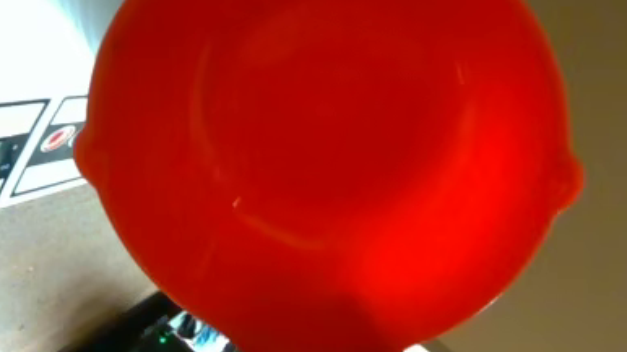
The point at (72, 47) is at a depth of 18 centimeters.
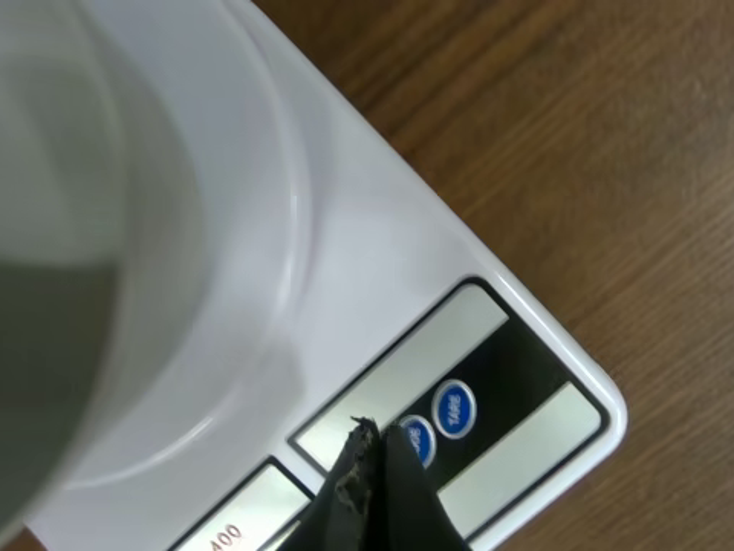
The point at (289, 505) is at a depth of 14 centimeters.
